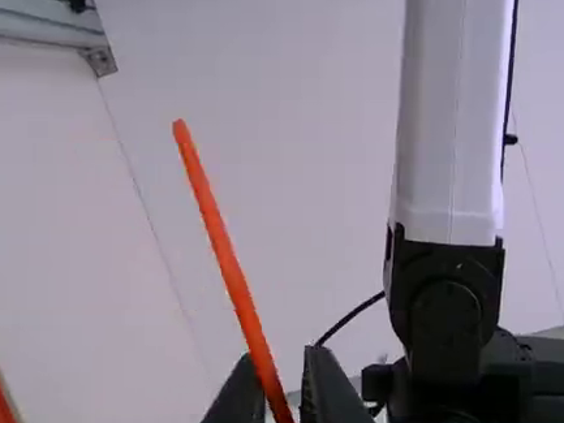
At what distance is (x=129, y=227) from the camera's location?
30.51 inches

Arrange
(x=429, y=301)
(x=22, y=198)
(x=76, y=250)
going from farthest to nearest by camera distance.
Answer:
(x=76, y=250) → (x=22, y=198) → (x=429, y=301)

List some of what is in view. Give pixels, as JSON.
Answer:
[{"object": "tie", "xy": [224, 250]}]

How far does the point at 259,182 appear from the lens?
2.691 ft

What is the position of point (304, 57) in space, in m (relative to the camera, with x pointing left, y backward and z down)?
(-0.034, -0.766, -0.233)

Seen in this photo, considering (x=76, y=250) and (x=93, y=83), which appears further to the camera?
(x=93, y=83)

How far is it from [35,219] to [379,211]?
1.626 ft

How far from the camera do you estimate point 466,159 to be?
0.849ft

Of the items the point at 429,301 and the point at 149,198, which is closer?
the point at 429,301

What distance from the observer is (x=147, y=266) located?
800 mm

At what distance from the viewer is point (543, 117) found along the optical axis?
0.757 meters

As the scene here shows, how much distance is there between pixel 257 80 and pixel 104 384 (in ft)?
1.555

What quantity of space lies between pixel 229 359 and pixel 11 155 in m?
0.517

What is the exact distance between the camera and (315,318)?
87.0 cm

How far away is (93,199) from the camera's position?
0.691 metres

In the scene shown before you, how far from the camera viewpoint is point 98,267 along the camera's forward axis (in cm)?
66.2

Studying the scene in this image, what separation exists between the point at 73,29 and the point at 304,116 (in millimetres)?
352

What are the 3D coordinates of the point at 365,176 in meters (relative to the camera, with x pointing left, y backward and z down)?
(-0.131, -0.803, -0.056)
